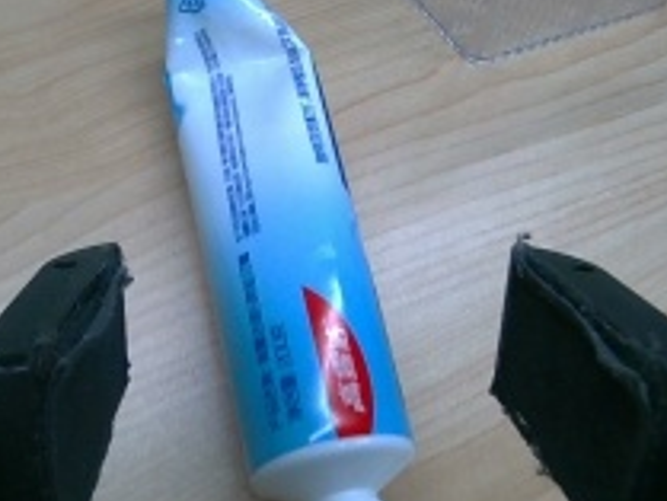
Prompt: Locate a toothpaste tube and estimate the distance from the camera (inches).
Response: 276,256, 7 inches

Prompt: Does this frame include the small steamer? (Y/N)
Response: N

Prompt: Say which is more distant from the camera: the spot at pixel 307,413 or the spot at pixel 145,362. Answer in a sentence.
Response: That's the spot at pixel 145,362.

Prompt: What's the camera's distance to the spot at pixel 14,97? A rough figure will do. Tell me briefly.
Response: Depth: 9 inches.

